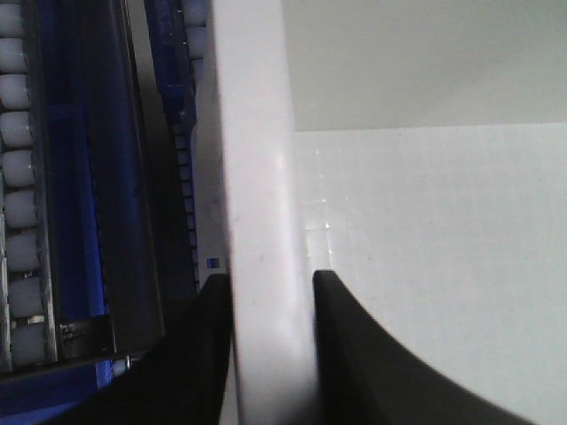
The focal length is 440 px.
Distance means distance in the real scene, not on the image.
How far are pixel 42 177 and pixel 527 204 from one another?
14.98 inches

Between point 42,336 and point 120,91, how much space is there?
0.195 meters

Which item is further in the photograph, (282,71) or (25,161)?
(25,161)

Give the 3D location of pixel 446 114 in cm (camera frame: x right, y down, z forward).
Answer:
(13.0, -5.8, 32.9)

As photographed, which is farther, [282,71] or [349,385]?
[282,71]

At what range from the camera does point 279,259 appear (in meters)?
0.097

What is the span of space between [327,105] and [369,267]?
0.121m

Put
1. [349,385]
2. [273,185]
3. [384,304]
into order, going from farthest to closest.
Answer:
[384,304], [273,185], [349,385]

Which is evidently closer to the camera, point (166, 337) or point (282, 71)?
point (166, 337)

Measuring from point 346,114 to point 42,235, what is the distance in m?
0.240

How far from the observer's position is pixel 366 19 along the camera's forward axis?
0.677 feet

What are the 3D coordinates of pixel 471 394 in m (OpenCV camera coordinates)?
(0.030, 0.030, 0.066)

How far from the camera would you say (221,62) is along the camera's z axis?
107 mm

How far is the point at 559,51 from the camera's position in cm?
25.7

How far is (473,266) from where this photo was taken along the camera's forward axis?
0.333m

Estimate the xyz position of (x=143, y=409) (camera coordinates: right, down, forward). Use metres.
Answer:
(-0.018, 0.030, 0.062)

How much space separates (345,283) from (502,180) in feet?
0.515

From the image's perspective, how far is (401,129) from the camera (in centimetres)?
34.4

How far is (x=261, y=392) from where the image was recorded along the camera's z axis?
8.7 cm

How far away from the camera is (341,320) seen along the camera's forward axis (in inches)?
3.61

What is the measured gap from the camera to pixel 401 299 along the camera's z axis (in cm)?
31.8

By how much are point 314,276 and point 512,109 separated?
11.43 inches

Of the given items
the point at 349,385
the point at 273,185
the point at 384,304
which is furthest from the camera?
the point at 384,304
